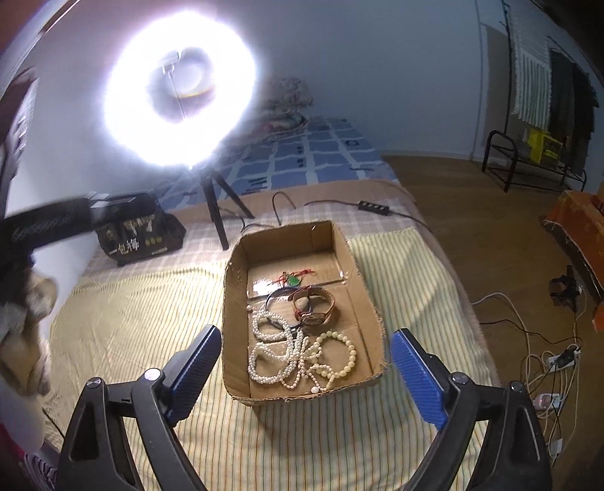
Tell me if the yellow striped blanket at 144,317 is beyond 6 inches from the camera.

Yep.

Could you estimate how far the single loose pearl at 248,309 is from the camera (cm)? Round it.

34 centimetres.

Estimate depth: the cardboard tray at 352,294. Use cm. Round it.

33 centimetres.

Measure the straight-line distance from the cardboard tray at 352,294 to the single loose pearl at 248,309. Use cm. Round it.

16 centimetres.

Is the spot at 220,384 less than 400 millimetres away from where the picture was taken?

Yep.

